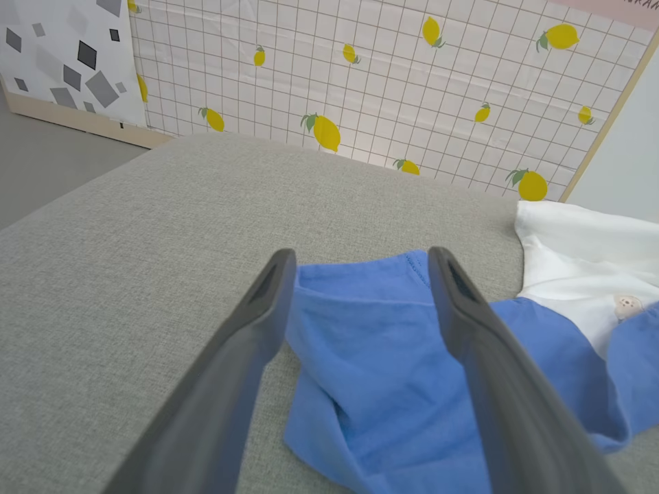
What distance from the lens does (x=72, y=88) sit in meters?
1.034

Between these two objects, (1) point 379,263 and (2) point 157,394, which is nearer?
(2) point 157,394

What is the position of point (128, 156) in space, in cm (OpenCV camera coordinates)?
(-62.3, -28.3, 105.1)

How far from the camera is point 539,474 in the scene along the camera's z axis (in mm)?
50

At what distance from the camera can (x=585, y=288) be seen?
0.815ft

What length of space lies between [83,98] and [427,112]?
1.049m

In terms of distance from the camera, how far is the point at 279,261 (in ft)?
0.337

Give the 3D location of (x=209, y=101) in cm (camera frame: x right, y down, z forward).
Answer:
(-34.2, -41.9, 95.8)

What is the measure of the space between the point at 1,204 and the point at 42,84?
1.600ft

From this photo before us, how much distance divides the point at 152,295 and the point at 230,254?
59 millimetres

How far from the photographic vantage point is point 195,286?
22.8cm

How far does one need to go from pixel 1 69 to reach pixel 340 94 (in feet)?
3.662

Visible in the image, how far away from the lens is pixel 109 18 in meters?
0.878

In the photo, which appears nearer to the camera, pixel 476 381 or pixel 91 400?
pixel 476 381

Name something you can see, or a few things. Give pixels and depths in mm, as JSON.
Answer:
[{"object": "blue cloth", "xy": [363, 357], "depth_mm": 164}, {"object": "lemon-patterned grid panel", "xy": [390, 68], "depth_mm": 796}]

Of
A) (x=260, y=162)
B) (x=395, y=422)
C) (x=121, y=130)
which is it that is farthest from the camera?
(x=121, y=130)

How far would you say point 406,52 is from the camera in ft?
2.521

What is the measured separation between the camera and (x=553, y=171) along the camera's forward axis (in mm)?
838
